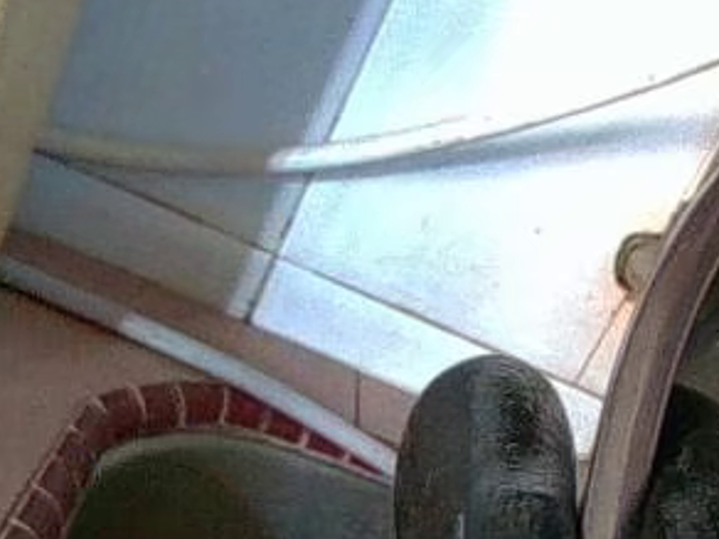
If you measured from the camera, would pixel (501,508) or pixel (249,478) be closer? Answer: pixel (501,508)
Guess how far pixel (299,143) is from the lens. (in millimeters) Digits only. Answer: 460
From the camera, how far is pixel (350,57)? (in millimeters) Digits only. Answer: 450
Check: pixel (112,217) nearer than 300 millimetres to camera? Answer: No
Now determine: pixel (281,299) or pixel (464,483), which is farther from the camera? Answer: pixel (281,299)
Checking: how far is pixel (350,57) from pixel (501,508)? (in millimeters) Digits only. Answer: 395
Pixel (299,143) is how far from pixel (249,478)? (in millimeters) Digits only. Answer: 152
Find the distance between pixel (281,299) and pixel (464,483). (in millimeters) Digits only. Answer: 409
